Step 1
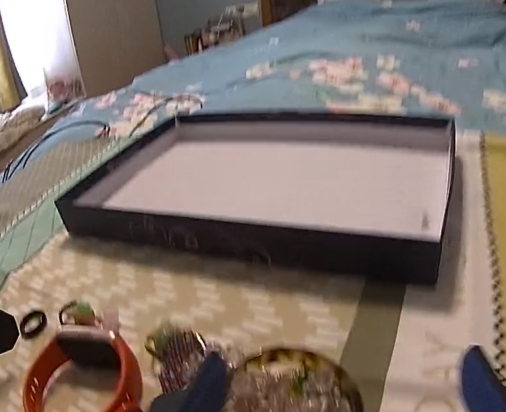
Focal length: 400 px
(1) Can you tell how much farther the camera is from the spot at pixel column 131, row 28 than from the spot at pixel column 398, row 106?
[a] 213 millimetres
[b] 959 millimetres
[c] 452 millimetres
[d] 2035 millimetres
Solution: d
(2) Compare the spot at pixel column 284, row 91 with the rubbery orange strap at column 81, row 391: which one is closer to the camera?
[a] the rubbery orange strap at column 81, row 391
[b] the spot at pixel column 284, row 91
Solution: a
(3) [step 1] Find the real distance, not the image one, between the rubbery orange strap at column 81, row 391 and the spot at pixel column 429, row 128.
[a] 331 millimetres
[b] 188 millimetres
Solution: a
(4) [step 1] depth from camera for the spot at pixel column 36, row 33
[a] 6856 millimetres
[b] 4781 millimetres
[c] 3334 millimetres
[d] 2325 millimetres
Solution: d
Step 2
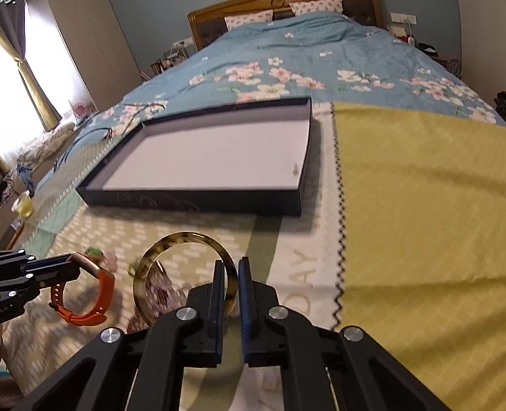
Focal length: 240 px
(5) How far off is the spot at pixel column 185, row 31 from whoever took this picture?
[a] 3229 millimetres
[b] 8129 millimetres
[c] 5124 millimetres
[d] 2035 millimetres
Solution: d
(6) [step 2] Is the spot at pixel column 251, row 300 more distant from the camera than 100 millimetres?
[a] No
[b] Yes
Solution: a
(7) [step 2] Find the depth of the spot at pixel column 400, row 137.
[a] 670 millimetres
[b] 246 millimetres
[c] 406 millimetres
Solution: b
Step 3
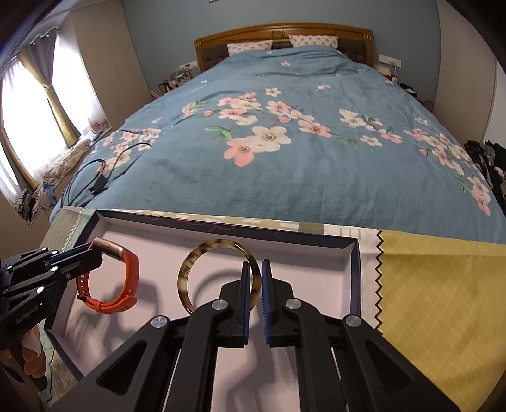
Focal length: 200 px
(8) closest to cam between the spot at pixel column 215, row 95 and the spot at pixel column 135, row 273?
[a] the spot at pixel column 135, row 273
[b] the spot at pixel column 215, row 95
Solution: a
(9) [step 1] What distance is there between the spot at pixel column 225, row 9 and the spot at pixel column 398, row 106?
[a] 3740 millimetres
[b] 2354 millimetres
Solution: b
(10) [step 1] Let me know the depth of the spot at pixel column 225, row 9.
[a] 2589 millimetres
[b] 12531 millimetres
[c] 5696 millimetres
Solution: a
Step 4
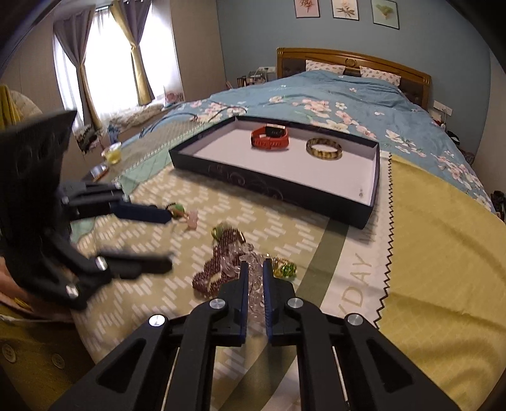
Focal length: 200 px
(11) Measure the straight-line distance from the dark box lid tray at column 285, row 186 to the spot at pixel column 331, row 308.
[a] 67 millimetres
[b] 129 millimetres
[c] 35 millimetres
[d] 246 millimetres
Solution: b
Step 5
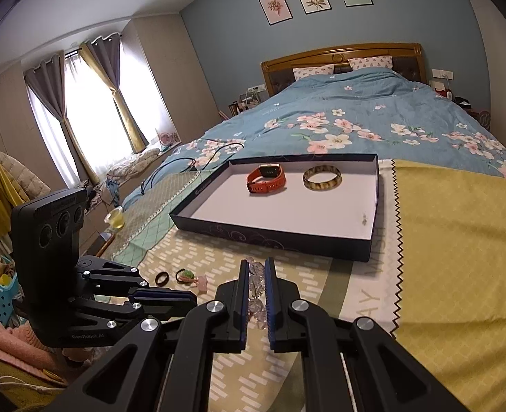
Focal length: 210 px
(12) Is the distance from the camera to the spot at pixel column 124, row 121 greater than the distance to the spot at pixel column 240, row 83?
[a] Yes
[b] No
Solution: b
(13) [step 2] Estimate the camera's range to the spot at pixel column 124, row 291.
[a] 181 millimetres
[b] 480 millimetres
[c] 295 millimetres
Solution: a
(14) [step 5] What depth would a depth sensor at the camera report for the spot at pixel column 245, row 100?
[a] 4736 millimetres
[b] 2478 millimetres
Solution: b
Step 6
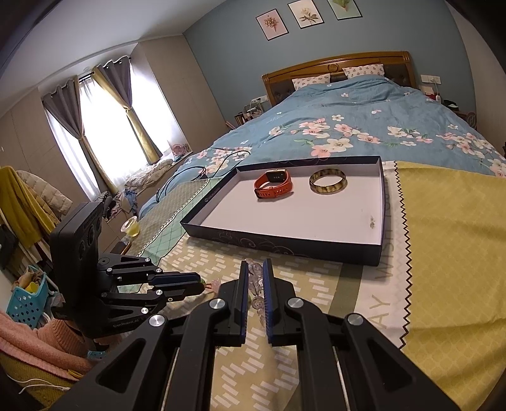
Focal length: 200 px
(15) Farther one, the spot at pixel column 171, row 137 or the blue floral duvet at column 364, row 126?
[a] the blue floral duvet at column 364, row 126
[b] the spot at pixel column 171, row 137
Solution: b
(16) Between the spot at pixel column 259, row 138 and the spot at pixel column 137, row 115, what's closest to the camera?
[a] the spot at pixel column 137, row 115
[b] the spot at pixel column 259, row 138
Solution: b
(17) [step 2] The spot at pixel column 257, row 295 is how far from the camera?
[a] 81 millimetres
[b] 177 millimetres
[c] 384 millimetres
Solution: a
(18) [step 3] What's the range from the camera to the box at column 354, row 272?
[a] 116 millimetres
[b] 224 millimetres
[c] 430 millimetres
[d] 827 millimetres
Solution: a
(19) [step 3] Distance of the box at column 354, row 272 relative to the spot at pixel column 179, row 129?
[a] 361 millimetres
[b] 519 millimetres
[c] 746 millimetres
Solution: b
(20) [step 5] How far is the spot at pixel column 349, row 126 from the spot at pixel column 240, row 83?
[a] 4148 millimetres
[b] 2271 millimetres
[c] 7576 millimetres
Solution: b
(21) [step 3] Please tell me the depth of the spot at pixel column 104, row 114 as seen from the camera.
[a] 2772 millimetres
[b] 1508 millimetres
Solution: b
